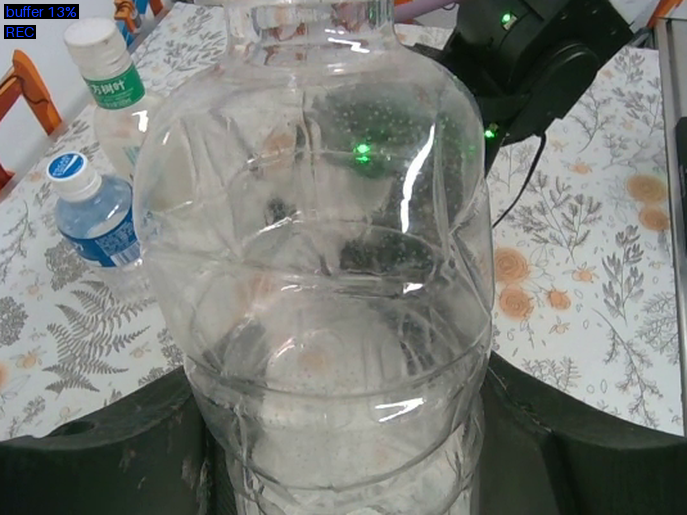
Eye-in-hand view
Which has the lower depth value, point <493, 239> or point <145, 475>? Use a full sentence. Of point <145, 475> and point <493, 239>, the one nearer the lens is point <145, 475>.
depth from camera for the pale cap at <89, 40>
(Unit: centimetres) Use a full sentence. The pale cap at <89, 40> is at a depth of 37.3 centimetres.
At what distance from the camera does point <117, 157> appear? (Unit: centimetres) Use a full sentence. The camera's distance to point <117, 157> comes out to 44.4 centimetres.
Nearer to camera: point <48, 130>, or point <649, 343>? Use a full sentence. From the camera's viewpoint, the closer of point <48, 130> and point <649, 343> is point <649, 343>.
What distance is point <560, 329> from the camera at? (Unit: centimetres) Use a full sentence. The camera is separated from point <560, 329> by 42.9 centimetres.
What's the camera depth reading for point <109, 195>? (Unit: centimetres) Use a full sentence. Relative to the camera, point <109, 195> sits at a depth of 38.3 centimetres.
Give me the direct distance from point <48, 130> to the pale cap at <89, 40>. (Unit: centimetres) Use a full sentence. Measured in 3D, the distance from point <48, 130> to the pale cap at <89, 40> is 35.7 centimetres.
